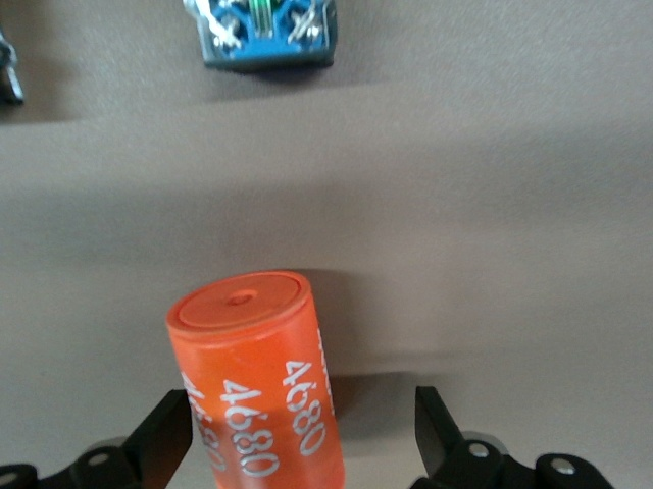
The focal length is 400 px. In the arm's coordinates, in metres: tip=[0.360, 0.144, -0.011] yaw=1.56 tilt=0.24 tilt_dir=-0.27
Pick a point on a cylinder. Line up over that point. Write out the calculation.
Cylinder: at (254, 377)
Going straight down, the gripper lands at: (304, 398)
Offset right in the image ~ -0.007 m
Offset up in the image ~ 0.042 m
Image right, in the arm's axes = (cos(yaw), sin(yaw)) = (cos(1.56), sin(1.56)) = (0.011, 1.000)
Image up, in the arm's axes = (-sin(yaw), cos(yaw)) = (-1.000, 0.011)
Move = offset right * image right + offset up * image up = -0.007 * (0.011, 1.000) + 0.042 * (-1.000, 0.011) = (-0.042, -0.007) m
Goal = tip + move = (0.360, 0.144) + (-0.042, -0.007) = (0.318, 0.137) m
Length of the move = sqrt((-0.042)**2 + (-0.007)**2) = 0.043 m
Lined up already (within 0.02 m)? 0.043 >= 0.02, so no
